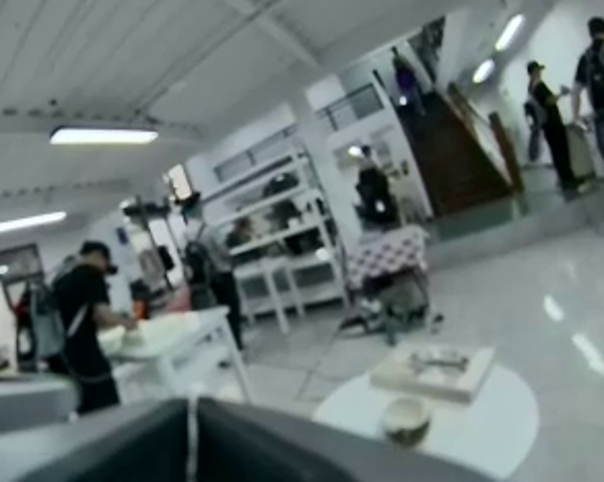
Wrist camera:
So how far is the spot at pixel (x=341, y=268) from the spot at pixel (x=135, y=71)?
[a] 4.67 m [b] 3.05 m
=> b
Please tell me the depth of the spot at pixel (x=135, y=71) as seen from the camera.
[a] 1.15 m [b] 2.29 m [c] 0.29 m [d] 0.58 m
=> b
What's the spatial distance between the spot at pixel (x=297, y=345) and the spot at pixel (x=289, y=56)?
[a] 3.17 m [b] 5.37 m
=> a
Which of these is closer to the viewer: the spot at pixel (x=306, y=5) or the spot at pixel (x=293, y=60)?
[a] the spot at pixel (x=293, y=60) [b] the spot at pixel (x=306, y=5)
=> b
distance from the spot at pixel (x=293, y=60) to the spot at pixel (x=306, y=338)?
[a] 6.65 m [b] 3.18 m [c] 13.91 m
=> b
